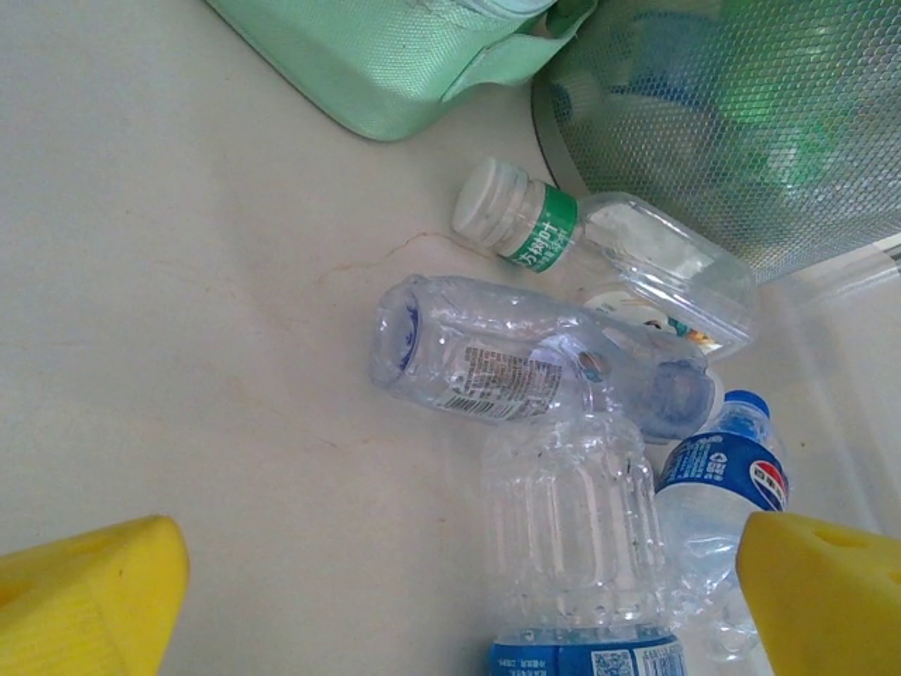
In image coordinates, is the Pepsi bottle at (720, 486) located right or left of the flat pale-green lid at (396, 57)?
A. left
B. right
B.

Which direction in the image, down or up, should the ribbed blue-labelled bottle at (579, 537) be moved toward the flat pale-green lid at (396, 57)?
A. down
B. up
B.

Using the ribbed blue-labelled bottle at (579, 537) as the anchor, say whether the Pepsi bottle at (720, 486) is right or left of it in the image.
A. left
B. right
B.

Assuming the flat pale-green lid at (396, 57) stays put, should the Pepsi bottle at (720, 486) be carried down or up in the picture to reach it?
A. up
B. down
A.

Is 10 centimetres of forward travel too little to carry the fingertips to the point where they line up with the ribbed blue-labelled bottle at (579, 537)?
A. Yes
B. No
B.

